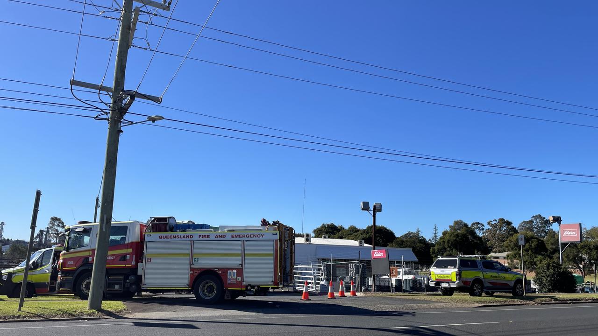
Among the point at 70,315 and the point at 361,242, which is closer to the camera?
the point at 70,315

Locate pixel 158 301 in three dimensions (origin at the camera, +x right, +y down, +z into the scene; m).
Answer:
(-5.29, 5.01, 16.97)

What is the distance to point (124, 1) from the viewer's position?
46.0 feet

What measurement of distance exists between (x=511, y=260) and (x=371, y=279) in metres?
51.2

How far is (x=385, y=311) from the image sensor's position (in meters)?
14.4

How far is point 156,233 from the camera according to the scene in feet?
53.7

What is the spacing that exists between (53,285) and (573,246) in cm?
6671

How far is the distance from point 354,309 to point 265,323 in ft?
14.5

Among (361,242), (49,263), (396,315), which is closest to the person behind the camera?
(396,315)

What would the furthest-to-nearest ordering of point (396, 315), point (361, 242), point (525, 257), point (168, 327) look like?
point (525, 257) > point (361, 242) > point (396, 315) > point (168, 327)

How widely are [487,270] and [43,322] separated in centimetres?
1850

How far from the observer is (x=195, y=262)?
15945mm

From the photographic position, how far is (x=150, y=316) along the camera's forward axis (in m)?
12.4

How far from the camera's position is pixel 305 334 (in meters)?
9.27

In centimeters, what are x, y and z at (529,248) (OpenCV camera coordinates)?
(3496, 1229, 6856)

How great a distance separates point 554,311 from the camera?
1544 cm

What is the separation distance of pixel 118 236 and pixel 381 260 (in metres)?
12.6

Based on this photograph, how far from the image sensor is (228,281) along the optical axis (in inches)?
615

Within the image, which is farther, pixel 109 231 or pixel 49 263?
pixel 49 263

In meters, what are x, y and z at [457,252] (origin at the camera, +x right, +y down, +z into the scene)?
(27.78, 14.85, 79.19)

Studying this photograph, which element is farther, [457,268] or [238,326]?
[457,268]

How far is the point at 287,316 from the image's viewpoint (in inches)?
480

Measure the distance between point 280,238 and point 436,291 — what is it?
42.9ft
